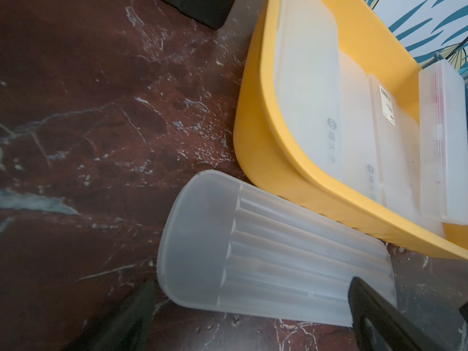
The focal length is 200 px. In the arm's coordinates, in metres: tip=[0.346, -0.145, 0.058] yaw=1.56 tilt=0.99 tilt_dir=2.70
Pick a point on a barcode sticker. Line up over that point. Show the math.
Barcode sticker: pixel (385, 96)
Spot straight below the gripper: (224, 281)
Error right in the image ≈ 0.230 m
Error up in the image ≈ 0.219 m
Image right, in the arm's axes = (cos(yaw), sin(yaw)) = (cos(1.56), sin(1.56)) = (0.011, 1.000)
Image up, in the arm's axes = (-sin(yaw), cos(yaw)) = (-1.000, 0.011)
Move = error right × image right + error up × image up = 0.230 × (0.011, 1.000) + 0.219 × (-1.000, 0.011) = (-0.216, 0.232) m
Goal = tip + move = (0.346, -0.145) + (-0.216, 0.232) = (0.130, 0.087) m
Length of the move = √((-0.216)² + 0.232²) = 0.317 m
Lined up before moving (within 0.02 m)? 0.317 ≥ 0.02, so no
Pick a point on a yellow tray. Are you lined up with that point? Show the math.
Yellow tray: pixel (275, 165)
Spot straight below the gripper: (224, 281)
Error right in the image ≈ 0.008 m
Error up in the image ≈ 0.058 m
Image right, in the arm's axes = (cos(yaw), sin(yaw)) = (cos(1.56), sin(1.56)) = (0.011, 1.000)
Image up, in the arm's axes = (-sin(yaw), cos(yaw)) = (-1.000, 0.011)
Move = error right × image right + error up × image up = 0.008 × (0.011, 1.000) + 0.058 × (-1.000, 0.011) = (-0.058, 0.009) m
Goal = tip + move = (0.346, -0.145) + (-0.058, 0.009) = (0.288, -0.136) m
Length of the move = √((-0.058)² + 0.009²) = 0.059 m
Lined up (within 0.02 m)? 0.059 ≥ 0.02, so no
